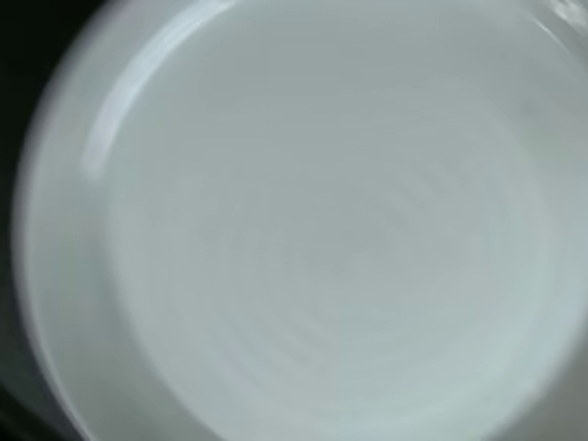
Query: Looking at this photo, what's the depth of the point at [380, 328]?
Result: 21.5 cm
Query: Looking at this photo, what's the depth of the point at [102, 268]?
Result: 21.5 cm
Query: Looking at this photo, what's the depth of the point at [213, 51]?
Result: 20.7 cm
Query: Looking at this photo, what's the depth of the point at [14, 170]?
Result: 21.6 cm
